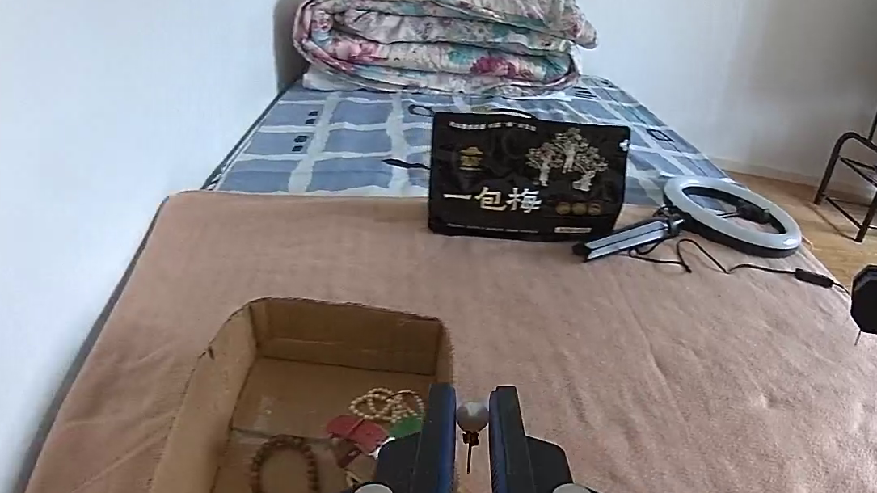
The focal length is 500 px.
Input: will need to grip the black snack bag, how wide is it
(in millimetres)
Output: The estimated width of the black snack bag is 150 mm.
Input: How long is the black snack bag from one end to the other? (in millimetres)
Output: The physical length of the black snack bag comes to roughly 237 mm.
Input: distance from camera to the folded floral quilt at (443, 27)? (in millimetres)
Output: Looking through the camera, the folded floral quilt is about 1093 mm away.
Input: Which is at less depth: the black snack bag or the open cardboard box?
Output: Of the black snack bag and the open cardboard box, the shallower in depth is the open cardboard box.
